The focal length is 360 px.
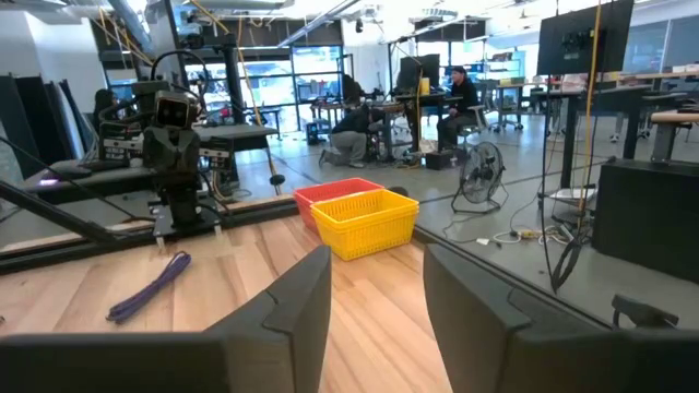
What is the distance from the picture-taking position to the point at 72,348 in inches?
1.35

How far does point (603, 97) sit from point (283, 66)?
4.206 metres

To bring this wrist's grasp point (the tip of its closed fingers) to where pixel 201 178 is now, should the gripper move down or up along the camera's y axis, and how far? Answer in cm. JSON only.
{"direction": "up", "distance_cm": 6.1}

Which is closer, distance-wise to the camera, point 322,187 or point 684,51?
point 322,187

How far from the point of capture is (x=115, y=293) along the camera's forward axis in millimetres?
511

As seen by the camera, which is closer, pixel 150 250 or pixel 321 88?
pixel 150 250

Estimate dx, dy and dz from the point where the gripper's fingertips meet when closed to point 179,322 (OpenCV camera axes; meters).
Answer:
(-0.215, 0.133, 0.323)

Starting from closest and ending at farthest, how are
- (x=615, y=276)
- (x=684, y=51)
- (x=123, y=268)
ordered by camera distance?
(x=123, y=268), (x=615, y=276), (x=684, y=51)

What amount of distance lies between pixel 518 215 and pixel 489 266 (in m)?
2.752

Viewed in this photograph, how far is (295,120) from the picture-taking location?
5539 millimetres

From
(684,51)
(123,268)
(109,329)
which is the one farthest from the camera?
(684,51)

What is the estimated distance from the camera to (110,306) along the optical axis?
47.9 centimetres

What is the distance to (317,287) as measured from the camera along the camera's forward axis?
77 millimetres

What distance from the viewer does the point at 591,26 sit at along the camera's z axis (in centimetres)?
225.4

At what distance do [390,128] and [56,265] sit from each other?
4.764 metres

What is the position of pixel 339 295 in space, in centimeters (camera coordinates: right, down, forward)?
(-0.9, 12.7, 46.6)

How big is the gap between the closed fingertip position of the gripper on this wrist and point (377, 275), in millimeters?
411

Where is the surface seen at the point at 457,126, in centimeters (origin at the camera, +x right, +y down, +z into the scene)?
(150.6, -99.1, 480.7)

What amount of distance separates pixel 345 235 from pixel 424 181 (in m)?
3.753

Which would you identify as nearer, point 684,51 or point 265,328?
point 265,328

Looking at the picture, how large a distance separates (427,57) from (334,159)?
6.281 feet

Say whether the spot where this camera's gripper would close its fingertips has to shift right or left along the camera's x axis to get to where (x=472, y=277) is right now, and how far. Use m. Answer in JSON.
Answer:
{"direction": "right", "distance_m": 0.018}

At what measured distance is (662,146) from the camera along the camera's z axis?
2.001m

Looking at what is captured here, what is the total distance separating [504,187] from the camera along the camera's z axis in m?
3.711

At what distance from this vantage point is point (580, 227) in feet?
7.651

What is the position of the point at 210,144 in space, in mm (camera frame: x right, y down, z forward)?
(-221, -88, 575)

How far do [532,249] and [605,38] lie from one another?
1.314 meters
